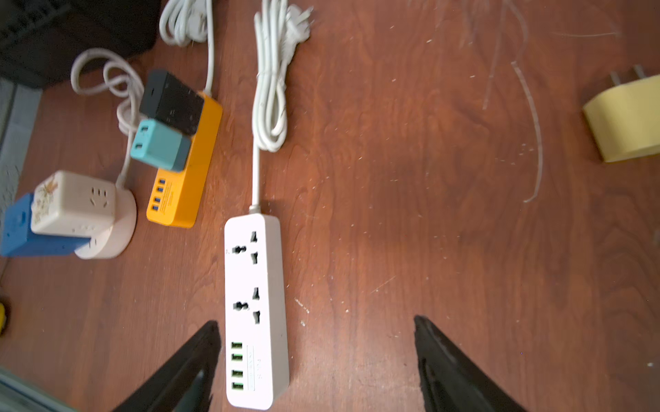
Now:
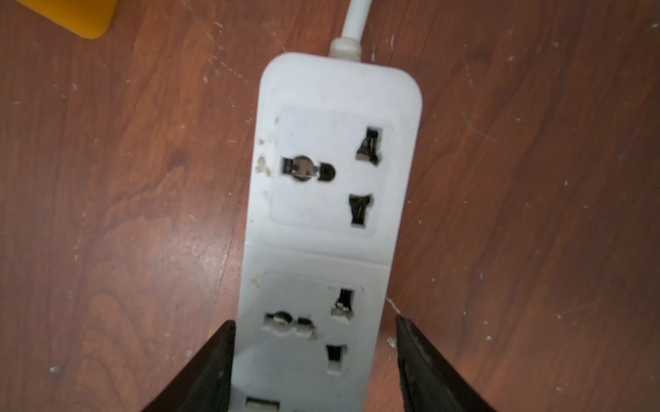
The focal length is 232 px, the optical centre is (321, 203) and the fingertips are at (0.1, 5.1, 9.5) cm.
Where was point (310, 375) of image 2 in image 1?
[250, 327]
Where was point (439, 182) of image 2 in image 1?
[302, 240]
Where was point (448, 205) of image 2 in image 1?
[308, 249]
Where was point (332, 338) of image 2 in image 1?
[254, 308]
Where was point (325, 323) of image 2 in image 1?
[251, 303]
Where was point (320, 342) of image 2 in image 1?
[251, 310]
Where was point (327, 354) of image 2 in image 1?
[254, 316]
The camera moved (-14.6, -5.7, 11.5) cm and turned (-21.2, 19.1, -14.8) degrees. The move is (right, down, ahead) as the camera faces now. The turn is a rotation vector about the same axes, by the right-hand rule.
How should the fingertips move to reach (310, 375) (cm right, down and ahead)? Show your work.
In image 1: (250, 327)
Lens distortion: small
Corrected for the turn = (250, 327) rotated by (21.2, -19.1, 14.8) degrees = (144, 211)
Parallax in x = 144 - 310 = -166 px
Pixels from centre = 144 - 321 = -177 px
Depth = (focal length * move right - pixels from centre * move ahead) / parallax = (232 * (-14.6) - (-177) * 11.5) / (-166) = (-3387.2 - (-2035.5)) / (-166) = -1351.7 / (-166) = 8.1 cm
Right of the camera: about -0.4 cm
Down from the camera: about 5.6 cm
Offset = (right, down, depth) - fingertips = (-0.4, 5.6, 8.1) - (0.1, 5.1, 9.5) = (-0.5, 0.5, -1.4) cm
Is that point where the fingertips would close? yes
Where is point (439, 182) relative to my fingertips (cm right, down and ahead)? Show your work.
In image 1: (302, 240)
Lens distortion: small
Corrected for the turn = (302, 240) rotated by (21.2, -19.1, 14.8) degrees = (220, 135)
Parallax in x = 220 - 439 = -219 px
Pixels from centre = 220 - 321 = -101 px
Depth = (focal length * move right - pixels from centre * move ahead) / parallax = (232 * (-14.6) - (-101) * 11.5) / (-219) = (-3387.2 - (-1161.5)) / (-219) = -2225.7 / (-219) = 10.2 cm
Right of the camera = (x - centre x) * depth / focal length = (439 - 321) * 10.2 / 232 = 5.2 cm
Down from the camera = (y - centre y) * depth / focal length = (182 - 203) * 10.2 / 232 = -0.9 cm
Offset = (right, down, depth) - fingertips = (5.2, -0.9, 10.2) - (0.1, 5.1, 9.5) = (5.1, -6.0, 0.7) cm
Is that point where the fingertips would close? no
